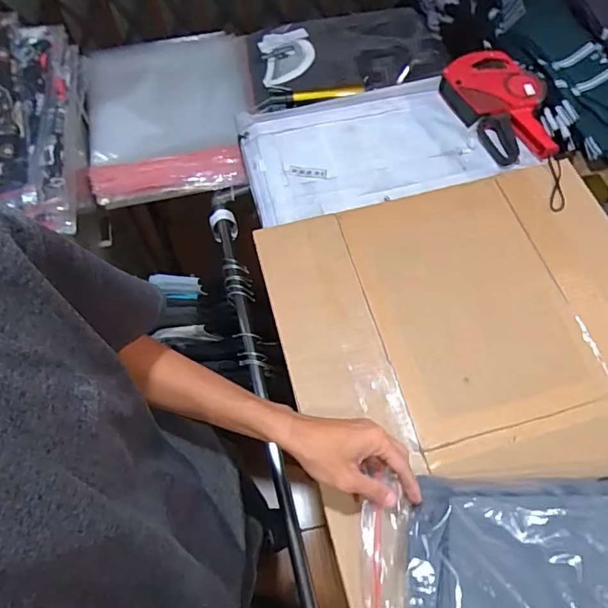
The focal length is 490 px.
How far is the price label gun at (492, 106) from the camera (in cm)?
82.1
